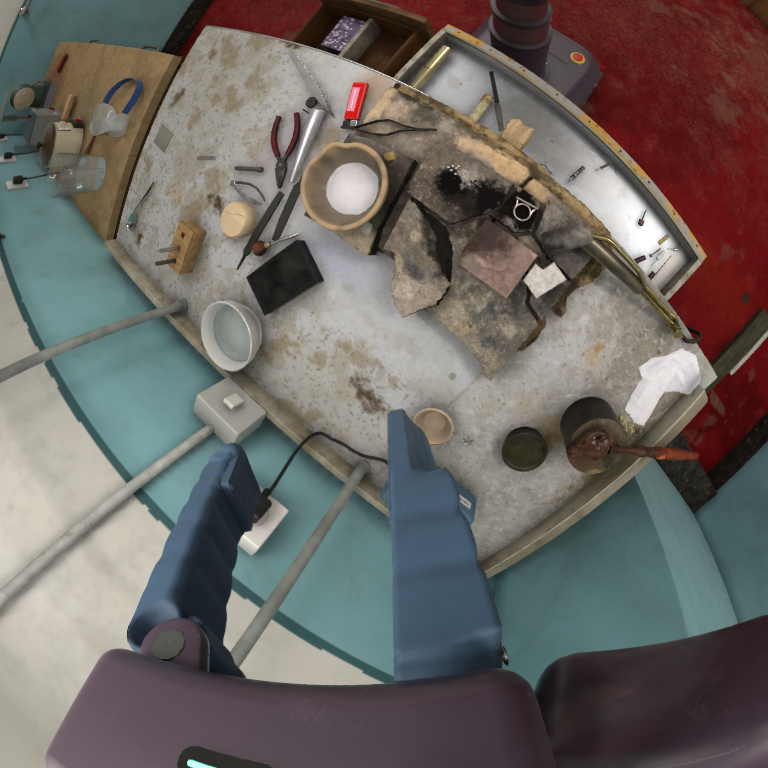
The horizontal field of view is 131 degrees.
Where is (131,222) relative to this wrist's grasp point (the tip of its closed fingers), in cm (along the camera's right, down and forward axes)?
(-58.5, -40.3, 36.2)

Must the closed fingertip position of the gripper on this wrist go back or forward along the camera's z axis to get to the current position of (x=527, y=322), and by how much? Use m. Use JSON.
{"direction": "forward", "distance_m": 0.185}

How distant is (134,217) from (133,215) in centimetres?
1.6

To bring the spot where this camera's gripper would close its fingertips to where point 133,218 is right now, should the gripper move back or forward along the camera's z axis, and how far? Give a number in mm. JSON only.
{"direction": "forward", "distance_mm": 357}

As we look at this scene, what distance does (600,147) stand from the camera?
0.38 metres

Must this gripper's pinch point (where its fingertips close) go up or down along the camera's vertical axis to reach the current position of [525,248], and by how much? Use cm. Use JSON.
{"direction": "up", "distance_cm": 18.7}

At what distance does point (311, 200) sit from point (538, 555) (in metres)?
0.74

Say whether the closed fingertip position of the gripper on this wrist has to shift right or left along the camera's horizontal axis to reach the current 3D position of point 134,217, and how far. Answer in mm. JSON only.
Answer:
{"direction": "left", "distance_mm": 560}

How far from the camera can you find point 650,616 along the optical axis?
0.27 meters

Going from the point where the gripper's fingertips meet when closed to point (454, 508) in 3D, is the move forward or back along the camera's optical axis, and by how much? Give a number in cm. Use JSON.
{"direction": "back", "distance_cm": 9.8}

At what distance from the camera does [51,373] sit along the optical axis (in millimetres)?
356

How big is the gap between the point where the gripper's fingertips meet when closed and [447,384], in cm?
30.0

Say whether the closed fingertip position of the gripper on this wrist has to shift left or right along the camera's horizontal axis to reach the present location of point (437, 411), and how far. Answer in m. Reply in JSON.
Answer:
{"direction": "right", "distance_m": 0.072}

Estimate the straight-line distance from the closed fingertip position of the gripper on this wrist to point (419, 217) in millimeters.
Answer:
274

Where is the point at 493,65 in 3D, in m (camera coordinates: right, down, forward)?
(0.193, -0.563, 0.379)

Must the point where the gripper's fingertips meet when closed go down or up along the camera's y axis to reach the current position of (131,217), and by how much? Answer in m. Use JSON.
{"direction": "up", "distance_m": 0.411}

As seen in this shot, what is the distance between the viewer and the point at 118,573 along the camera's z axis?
0.27 meters

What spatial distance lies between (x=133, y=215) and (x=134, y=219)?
0.033 ft

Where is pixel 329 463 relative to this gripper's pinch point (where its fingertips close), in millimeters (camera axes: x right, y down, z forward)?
(-99, 106, 373)

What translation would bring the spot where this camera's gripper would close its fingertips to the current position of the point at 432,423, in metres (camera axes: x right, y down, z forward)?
(0.069, 0.028, 0.311)
